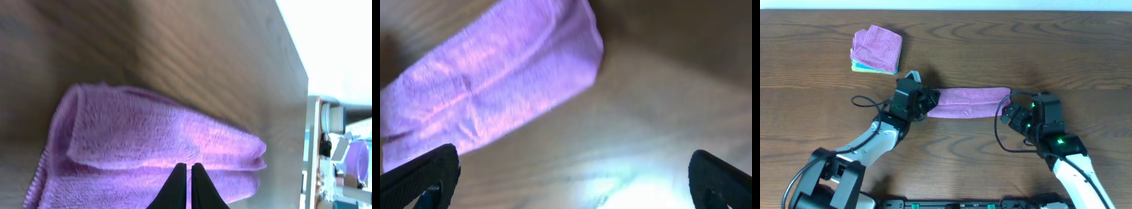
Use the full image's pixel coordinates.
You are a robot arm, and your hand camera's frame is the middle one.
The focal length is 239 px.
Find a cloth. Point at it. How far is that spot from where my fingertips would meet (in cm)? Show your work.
Where the fingertips would meet: at (572, 166), depth ~ 9.5 cm
Cloth: at (487, 87), depth ~ 22.3 cm
Ahead = object depth - fingertip depth = 22.3 - 9.5 = 12.8 cm
Right of the fingertips ~ -7.9 cm
Down from the fingertips ~ -2.7 cm
Straight-line distance = sqrt(ahead**2 + right**2 + down**2) = sqrt(12.8**2 + (-7.9)**2 + (-2.7)**2) = 15.3 cm
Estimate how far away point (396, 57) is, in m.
0.31
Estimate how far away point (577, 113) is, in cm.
20.5
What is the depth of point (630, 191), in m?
0.19
